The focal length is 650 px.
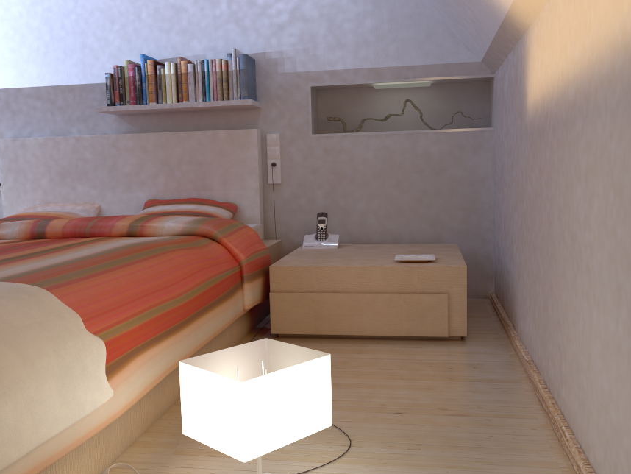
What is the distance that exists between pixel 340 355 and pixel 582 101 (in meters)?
1.43

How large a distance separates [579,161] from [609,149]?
0.86 feet

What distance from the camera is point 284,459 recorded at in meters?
1.70

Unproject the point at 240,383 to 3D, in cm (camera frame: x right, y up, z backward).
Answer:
(-15, -29, -130)

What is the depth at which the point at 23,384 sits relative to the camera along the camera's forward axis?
1.22 meters

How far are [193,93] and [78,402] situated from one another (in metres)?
2.52

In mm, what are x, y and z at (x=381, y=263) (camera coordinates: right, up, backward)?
(291, -119, -2895)

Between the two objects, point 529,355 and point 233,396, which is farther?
point 529,355

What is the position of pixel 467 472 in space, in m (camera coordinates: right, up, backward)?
(0.37, -0.58, -1.60)

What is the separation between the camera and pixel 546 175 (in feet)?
6.73

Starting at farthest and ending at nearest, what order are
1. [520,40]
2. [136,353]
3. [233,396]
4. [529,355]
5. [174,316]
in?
[520,40]
[529,355]
[174,316]
[136,353]
[233,396]

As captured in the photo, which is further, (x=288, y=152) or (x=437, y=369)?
(x=288, y=152)

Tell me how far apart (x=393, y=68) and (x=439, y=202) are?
0.79 metres

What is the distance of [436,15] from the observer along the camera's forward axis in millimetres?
3552

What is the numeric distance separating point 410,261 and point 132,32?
7.29 ft

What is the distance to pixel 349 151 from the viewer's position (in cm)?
373

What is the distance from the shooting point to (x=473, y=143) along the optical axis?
11.9 feet

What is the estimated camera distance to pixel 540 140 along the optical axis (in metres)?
2.15

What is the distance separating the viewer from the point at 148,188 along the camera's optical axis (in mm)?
3848

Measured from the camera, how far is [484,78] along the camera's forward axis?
371 cm

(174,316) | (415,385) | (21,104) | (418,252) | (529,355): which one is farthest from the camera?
(21,104)

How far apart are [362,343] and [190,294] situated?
968 mm

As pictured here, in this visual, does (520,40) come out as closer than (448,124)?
Yes
